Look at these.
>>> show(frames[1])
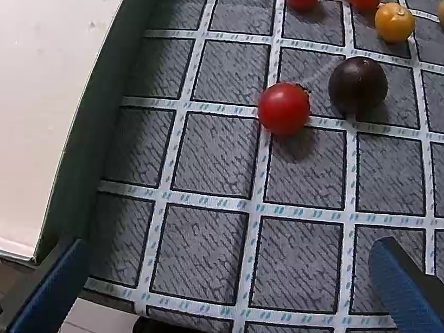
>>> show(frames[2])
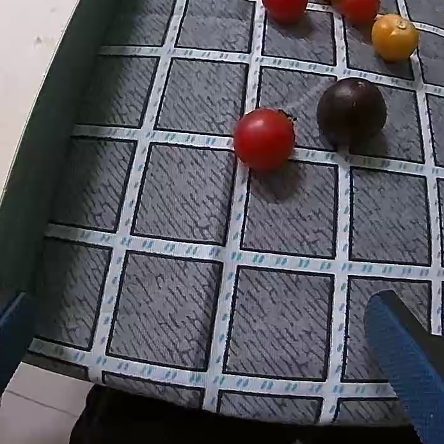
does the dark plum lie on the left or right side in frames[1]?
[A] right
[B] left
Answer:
A
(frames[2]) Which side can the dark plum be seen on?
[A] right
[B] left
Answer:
A
